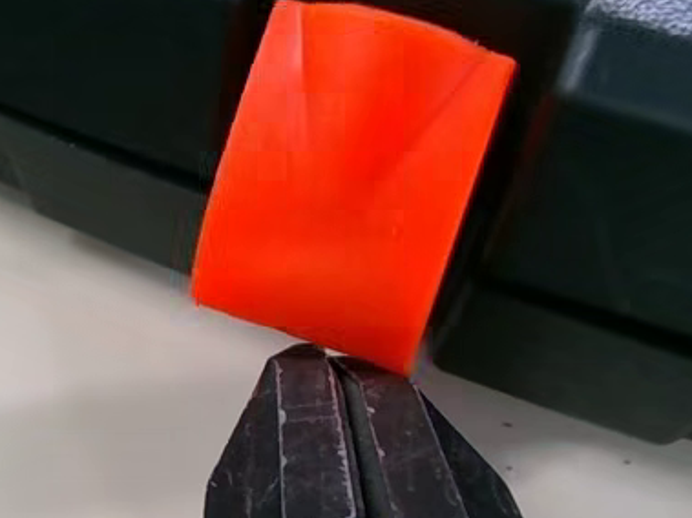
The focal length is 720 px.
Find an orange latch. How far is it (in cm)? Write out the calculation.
Location: (349, 185)
Endpoints: (291, 334), (401, 17)
Span in the image = sqrt((401 - 291)**2 + (334 - 17)**2) = 336 px
Actual span ~ 3.7 cm
Depth = focal length * actual span / span in the image = 720 * 3.7 / 336 = 7.9 cm
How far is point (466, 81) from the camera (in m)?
0.08
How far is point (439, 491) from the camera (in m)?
0.07
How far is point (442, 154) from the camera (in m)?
0.08
